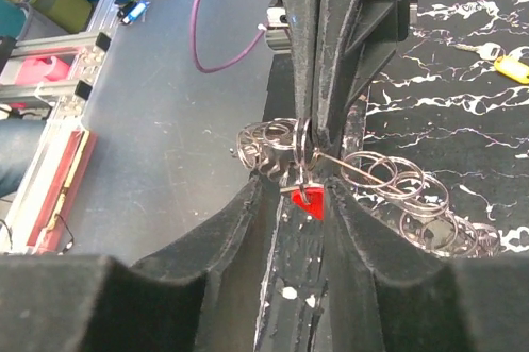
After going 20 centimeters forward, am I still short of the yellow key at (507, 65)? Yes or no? yes
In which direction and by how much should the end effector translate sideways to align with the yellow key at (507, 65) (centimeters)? right 25.1 centimeters
